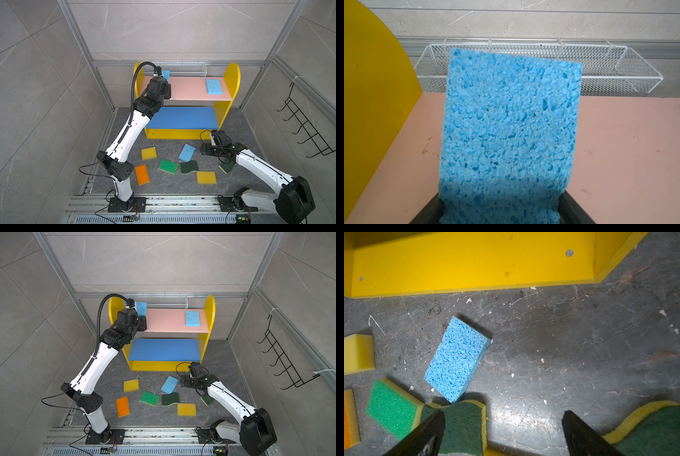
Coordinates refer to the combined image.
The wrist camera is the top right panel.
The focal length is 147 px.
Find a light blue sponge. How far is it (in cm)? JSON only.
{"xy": [510, 127], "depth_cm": 6.7}
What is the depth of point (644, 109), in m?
0.20
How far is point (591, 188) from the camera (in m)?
0.13
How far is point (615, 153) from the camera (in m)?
0.15
